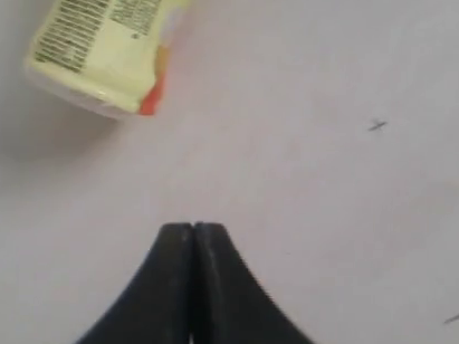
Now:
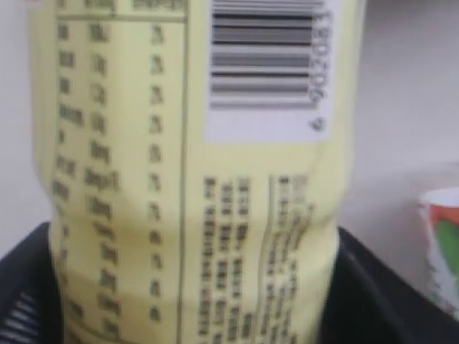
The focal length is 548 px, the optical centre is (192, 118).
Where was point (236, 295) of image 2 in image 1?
moved
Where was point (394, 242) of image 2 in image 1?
out of view
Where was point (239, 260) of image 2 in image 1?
moved
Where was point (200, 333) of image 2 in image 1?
moved
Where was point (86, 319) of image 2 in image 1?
moved
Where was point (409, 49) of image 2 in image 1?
out of view
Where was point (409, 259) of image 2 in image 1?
out of view
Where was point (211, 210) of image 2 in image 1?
moved
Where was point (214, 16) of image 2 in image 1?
out of view
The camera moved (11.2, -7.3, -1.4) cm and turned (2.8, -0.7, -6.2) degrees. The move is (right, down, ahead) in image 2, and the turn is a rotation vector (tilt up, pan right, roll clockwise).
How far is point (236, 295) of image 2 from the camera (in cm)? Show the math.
Same point in image 1: it moved, so can't triangulate
Depth ≈ 7.7 cm
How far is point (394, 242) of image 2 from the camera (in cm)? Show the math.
Same point in image 1: out of view, so can't triangulate
Depth ≈ 29.1 cm
